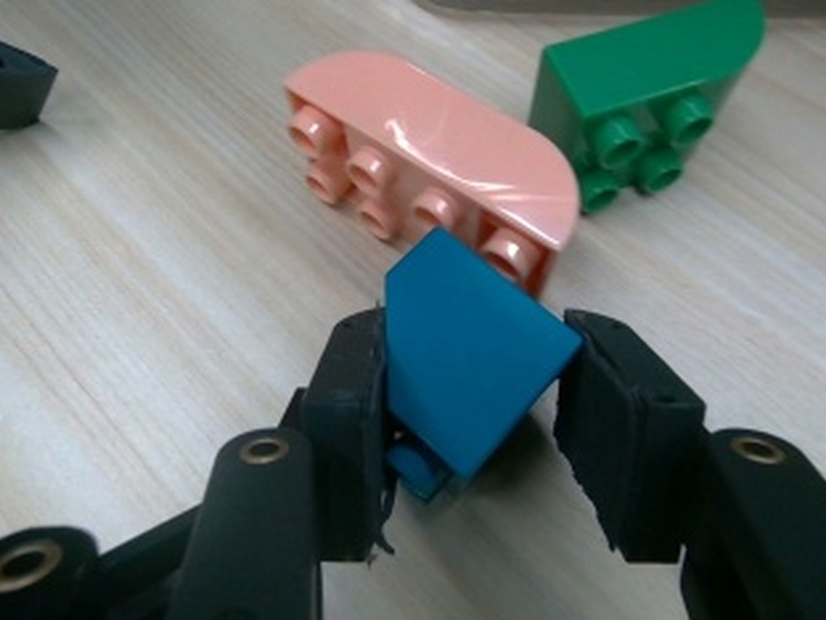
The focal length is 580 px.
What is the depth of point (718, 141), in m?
0.144
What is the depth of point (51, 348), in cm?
12.6
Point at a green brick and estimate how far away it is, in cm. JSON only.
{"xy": [647, 72], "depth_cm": 11.3}
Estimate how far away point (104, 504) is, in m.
0.112
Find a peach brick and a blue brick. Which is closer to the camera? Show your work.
Peach brick: pixel (438, 147), depth ≈ 10.6 cm
Blue brick: pixel (467, 364), depth ≈ 7.8 cm
Comparison: 7.8 < 10.6
Closer to the camera: blue brick
